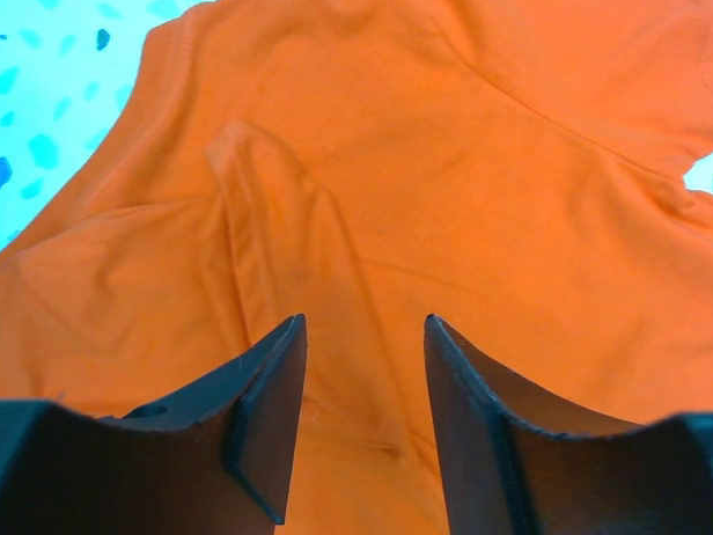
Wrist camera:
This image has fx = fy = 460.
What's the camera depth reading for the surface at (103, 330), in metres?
0.220 meters
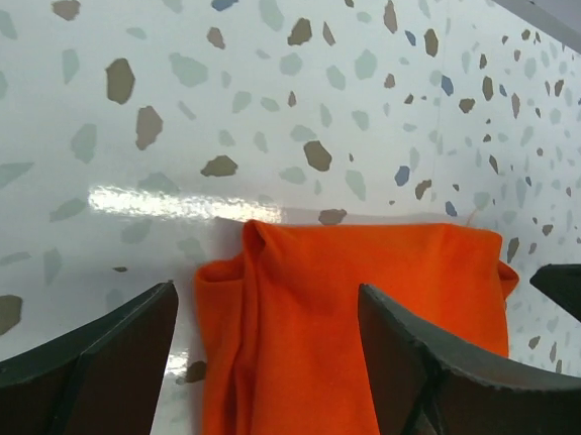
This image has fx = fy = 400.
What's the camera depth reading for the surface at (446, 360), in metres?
0.078 meters
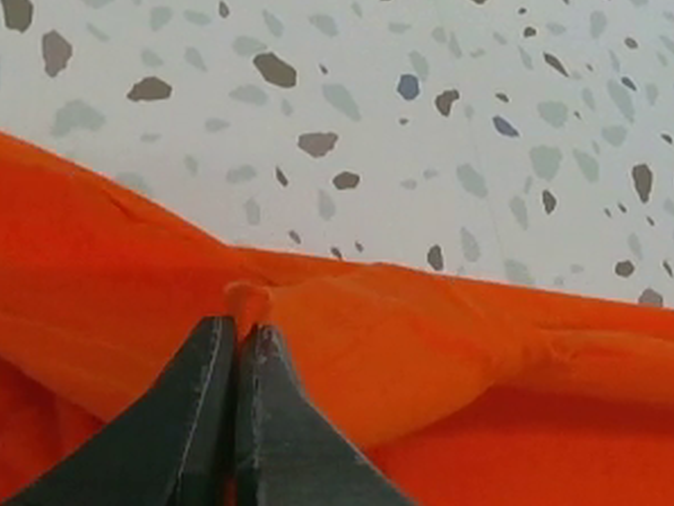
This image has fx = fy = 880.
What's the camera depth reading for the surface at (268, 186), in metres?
0.364 meters
